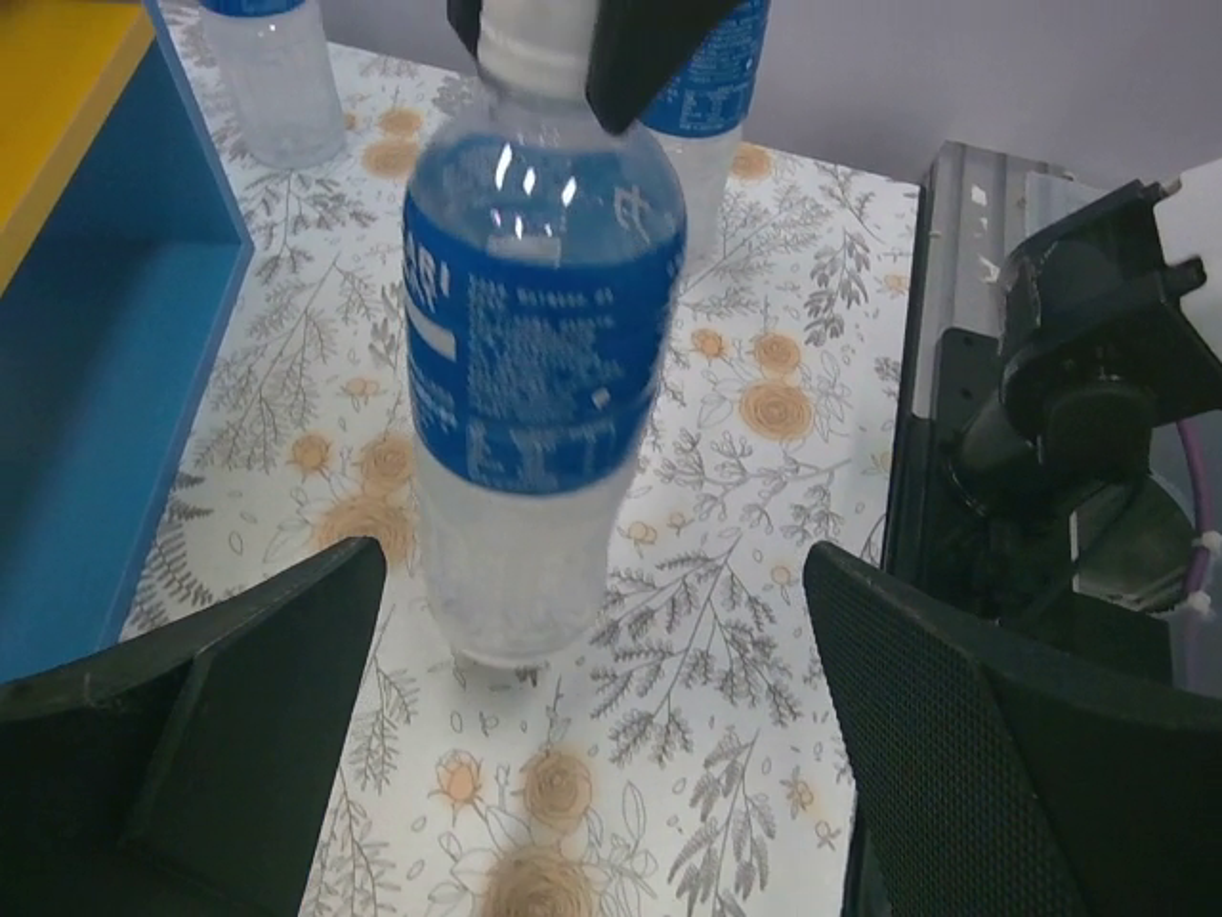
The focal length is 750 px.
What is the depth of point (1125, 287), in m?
0.25
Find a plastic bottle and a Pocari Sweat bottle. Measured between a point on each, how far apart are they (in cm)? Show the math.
Plastic bottle: at (270, 42), depth ~ 41.8 cm
Pocari Sweat bottle: at (545, 228), depth ~ 14.4 cm
Gap in the image plane ~ 26.0 cm
Depth gap = 41.8 - 14.4 = 27.4 cm
Total distance = sqrt(gap in the image plane**2 + depth gap**2) = sqrt(26.0**2 + 27.4**2) = 37.8 cm
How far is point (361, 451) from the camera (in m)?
0.37
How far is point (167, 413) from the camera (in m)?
0.36
